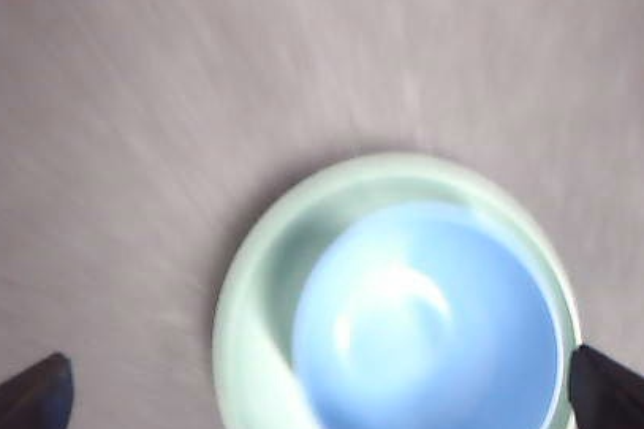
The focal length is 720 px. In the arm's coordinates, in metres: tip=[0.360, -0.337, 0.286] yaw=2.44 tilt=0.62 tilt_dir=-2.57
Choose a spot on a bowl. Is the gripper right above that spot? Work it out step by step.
Bowl: at (428, 345)
Going straight down, the gripper lands at: (228, 368)
Offset right in the image ≈ 0.112 m
Offset up in the image ≈ 0.010 m
Image right, in the arm's axes = (cos(yaw), sin(yaw)) = (cos(2.44), sin(2.44)) = (-0.764, 0.645)
Image up, in the arm's axes = (-sin(yaw), cos(yaw)) = (-0.645, -0.764)
Move = offset right × image right + offset up × image up = 0.112 × (-0.764, 0.645) + 0.010 × (-0.645, -0.764) = (-0.092, 0.065) m
Goal = tip + move = (0.360, -0.337) + (-0.092, 0.065) = (0.268, -0.272) m
Length of the move = √((-0.092)² + 0.065²) = 0.113 m
Lined up (within 0.02 m)? 0.113 ≥ 0.02, so no
